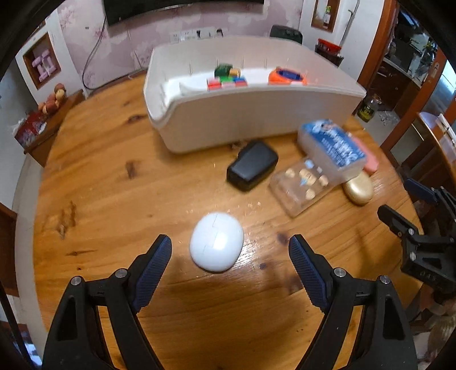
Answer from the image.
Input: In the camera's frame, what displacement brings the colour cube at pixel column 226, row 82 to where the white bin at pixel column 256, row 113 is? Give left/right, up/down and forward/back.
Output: Right by 3 cm / down by 6 cm / back by 2 cm
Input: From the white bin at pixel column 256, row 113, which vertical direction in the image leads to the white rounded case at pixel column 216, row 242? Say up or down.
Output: Down
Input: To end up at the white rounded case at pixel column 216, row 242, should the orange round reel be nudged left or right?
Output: Left
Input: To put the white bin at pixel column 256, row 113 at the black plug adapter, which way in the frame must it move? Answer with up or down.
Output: Down
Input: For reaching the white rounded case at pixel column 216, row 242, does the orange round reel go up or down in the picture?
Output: Down
